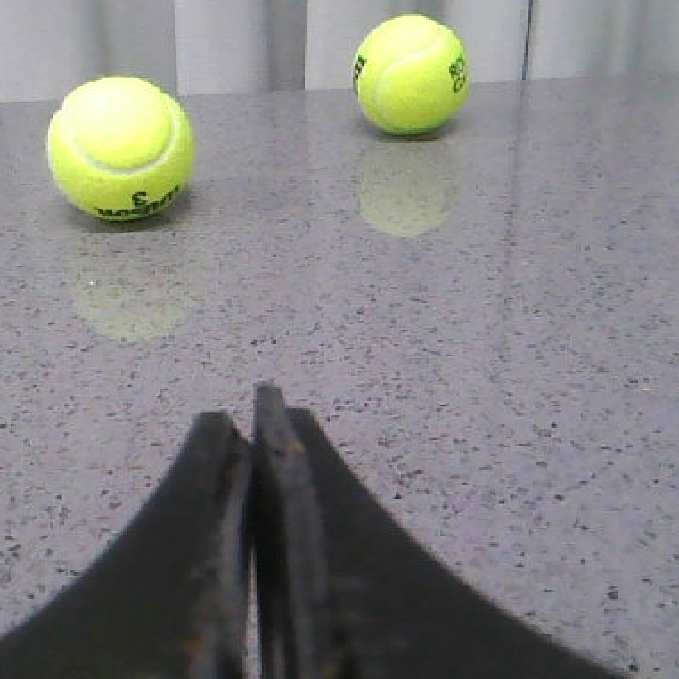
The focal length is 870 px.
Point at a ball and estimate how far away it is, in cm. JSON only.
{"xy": [118, 139], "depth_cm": 40.5}
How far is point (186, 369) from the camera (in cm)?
30.4
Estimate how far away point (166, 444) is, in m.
0.265
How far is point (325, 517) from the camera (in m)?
0.088
